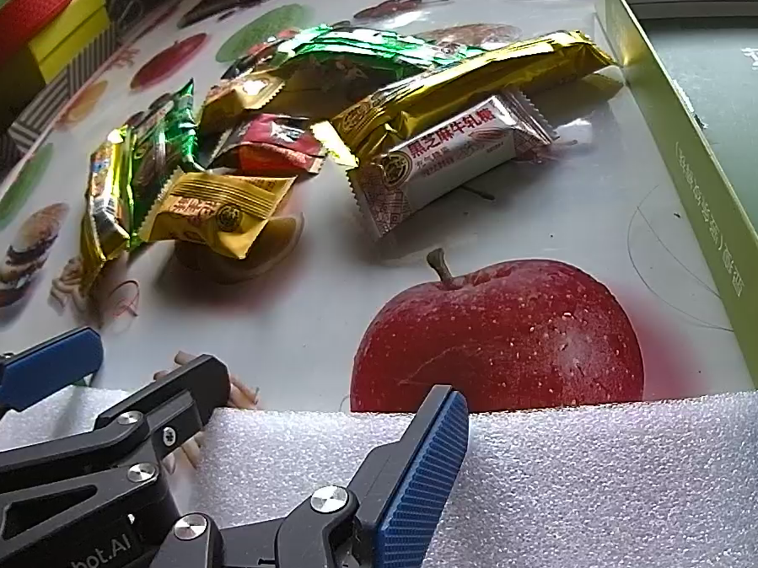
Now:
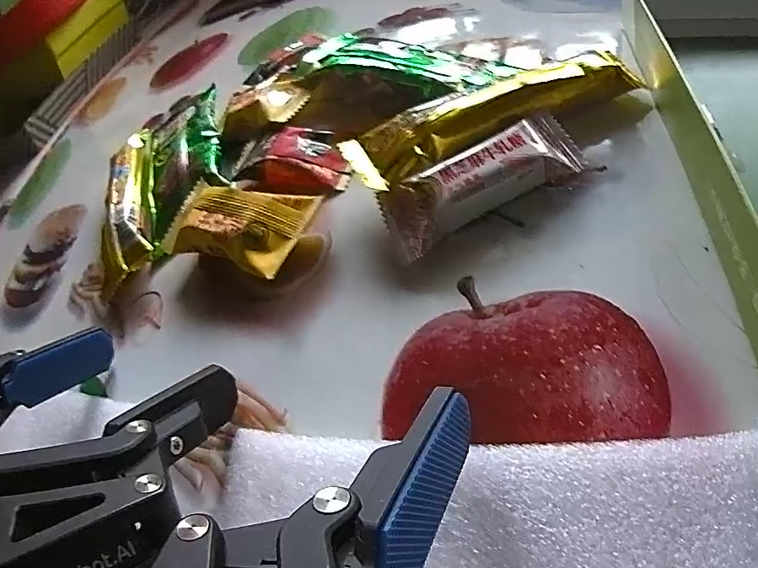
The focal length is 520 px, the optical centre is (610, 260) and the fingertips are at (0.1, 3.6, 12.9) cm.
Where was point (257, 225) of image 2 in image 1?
[231, 208]
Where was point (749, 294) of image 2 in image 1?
[721, 256]
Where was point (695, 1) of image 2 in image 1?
out of view
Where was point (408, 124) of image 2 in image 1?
[378, 103]
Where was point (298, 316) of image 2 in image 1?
[271, 295]
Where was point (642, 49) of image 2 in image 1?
[613, 29]
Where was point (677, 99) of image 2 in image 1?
[648, 75]
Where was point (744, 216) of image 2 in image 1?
[717, 184]
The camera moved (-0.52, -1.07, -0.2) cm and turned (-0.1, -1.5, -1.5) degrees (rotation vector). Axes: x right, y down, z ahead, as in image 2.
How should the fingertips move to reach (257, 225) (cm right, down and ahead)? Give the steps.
In image 1: (231, 208)
Lens distortion: too large to triangulate
Depth ≈ 16.2 cm
Right of the camera ≈ -13.2 cm
Down from the camera ≈ -1.3 cm
Offset = (right, down, depth) − fingertips = (-13.2, -1.3, 16.2) − (0.1, 3.6, 12.9) = (-13.3, -4.9, 3.3) cm
Would closing now pinch that exact spot? no
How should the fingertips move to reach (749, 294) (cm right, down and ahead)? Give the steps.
In image 1: (721, 256)
Lens distortion: small
Without the rotation = (721, 256) rotated by (0.1, 1.5, 1.5) degrees = (735, 258)
Parallax in y = 258 − 294 = -36 px
Pixels from centre = 258 − 260 = -2 px
Depth = (focal length × move down − pixels from centre × move ahead) ÷ parallax = (520 × (-1.07) − (-2) × (-0.2)) ÷ (-36) = (-556.4 − 0.4) ÷ (-36) = -556.8 ÷ (-36) = 15.5 cm
Right of the camera = (x − centre x) × depth ÷ focal length = (749 − 610) × 15.5 ÷ 520 = 4.1 cm
Down from the camera = (y − centre y) × depth ÷ focal length = (294 − 260) × 15.5 ÷ 520 = 1.0 cm
Offset = (right, down, depth) − fingertips = (4.1, 1.0, 15.5) − (0.1, 3.6, 12.9) = (4.0, -2.6, 2.6) cm
Would closing now pinch that exact spot? no
